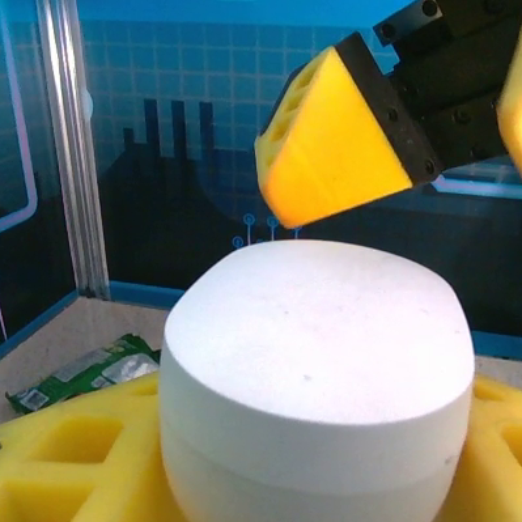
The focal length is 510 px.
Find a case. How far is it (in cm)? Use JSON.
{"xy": [317, 381], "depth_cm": 5.2}
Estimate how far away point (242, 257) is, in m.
0.08
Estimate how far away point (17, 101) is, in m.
0.67
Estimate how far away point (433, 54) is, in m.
0.18
